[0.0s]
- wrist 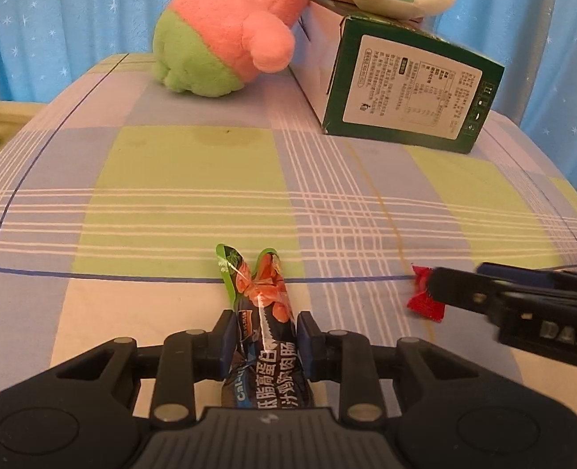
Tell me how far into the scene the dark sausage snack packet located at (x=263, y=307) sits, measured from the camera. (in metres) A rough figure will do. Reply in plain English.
The depth is 0.15 metres.
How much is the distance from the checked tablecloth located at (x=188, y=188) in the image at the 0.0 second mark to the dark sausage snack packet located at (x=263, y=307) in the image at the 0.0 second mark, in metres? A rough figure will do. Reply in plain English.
They're about 0.13 metres apart.
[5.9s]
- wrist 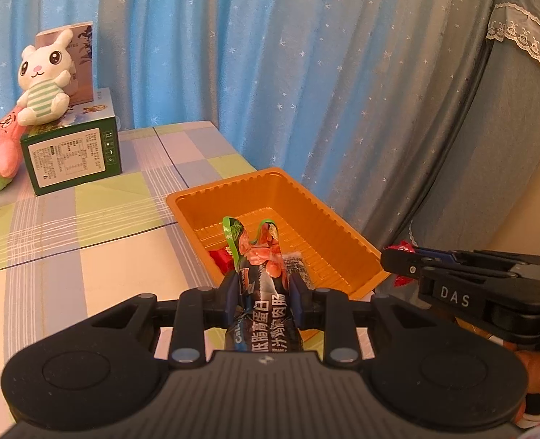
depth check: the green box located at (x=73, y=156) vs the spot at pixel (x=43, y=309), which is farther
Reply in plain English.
The green box located at (x=73, y=156) is further.
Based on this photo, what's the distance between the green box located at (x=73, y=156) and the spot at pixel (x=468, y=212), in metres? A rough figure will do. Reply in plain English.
~1.30 metres
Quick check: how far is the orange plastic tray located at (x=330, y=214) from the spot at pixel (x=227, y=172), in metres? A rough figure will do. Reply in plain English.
That's roughly 0.26 metres.
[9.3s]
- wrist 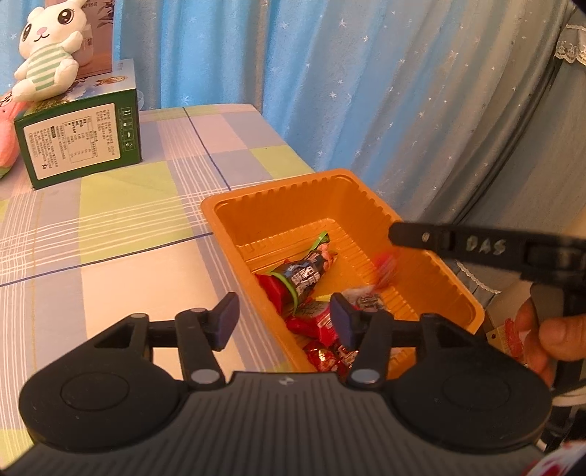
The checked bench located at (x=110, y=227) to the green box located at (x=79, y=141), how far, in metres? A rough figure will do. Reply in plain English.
0.15 metres or so.
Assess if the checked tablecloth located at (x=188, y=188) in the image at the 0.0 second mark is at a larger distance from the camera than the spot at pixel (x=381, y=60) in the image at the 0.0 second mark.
nope
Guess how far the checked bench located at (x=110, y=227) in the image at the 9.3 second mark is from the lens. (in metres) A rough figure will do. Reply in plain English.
Estimated at 0.30 metres.
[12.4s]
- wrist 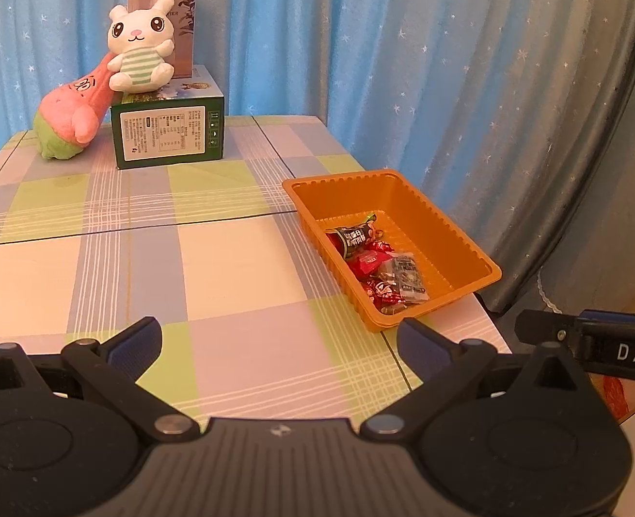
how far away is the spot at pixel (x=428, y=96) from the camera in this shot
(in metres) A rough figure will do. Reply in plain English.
The depth is 0.94 metres.
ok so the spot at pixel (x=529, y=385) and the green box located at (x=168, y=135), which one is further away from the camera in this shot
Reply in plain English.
The green box located at (x=168, y=135), by depth.
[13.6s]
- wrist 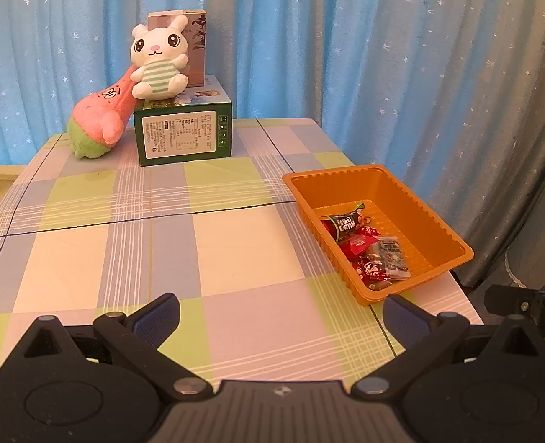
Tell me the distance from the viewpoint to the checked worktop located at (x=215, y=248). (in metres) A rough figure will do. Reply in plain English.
Maybe 0.47 metres.
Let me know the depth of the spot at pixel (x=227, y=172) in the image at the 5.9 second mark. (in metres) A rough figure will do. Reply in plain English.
Roughly 0.56 metres from the viewpoint.
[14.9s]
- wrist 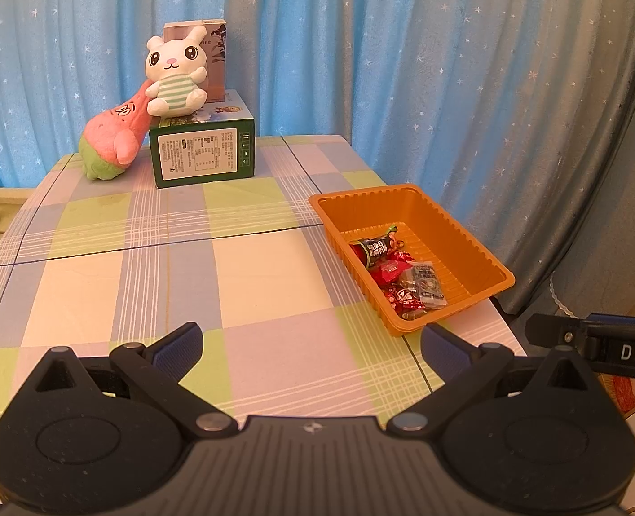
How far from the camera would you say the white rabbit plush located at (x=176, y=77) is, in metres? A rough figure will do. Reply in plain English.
0.52 metres from the camera.
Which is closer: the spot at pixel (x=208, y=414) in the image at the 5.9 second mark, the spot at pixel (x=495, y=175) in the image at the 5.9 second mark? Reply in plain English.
It looks like the spot at pixel (x=208, y=414) in the image at the 5.9 second mark is nearer.
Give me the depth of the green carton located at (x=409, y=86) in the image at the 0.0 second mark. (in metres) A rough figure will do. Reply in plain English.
0.30 metres from the camera.
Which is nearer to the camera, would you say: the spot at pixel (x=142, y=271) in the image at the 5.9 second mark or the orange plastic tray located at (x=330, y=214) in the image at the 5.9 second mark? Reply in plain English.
Closer: the spot at pixel (x=142, y=271) in the image at the 5.9 second mark
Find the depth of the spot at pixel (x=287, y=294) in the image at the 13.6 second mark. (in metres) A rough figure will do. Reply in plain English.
Somewhere near 0.42 metres.
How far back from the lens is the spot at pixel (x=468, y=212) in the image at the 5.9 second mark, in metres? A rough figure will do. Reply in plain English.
It's 0.90 metres away.
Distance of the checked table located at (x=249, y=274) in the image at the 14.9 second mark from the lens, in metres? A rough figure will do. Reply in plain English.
Its depth is about 0.47 metres.
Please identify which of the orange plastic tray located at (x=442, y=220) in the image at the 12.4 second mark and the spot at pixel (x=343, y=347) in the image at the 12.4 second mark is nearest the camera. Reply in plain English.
It's the spot at pixel (x=343, y=347) in the image at the 12.4 second mark.
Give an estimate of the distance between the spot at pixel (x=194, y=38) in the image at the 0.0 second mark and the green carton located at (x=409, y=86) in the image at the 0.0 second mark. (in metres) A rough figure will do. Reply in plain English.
It's about 0.23 metres.
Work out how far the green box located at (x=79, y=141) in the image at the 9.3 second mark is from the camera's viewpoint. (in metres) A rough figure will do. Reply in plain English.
Somewhere near 0.30 metres.
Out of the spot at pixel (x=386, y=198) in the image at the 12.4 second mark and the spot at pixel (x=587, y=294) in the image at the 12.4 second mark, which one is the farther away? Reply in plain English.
The spot at pixel (x=587, y=294) in the image at the 12.4 second mark is the farther one.
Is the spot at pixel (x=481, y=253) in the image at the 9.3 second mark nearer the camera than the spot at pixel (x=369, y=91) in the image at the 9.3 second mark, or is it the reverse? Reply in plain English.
Going with the spot at pixel (x=481, y=253) in the image at the 9.3 second mark.
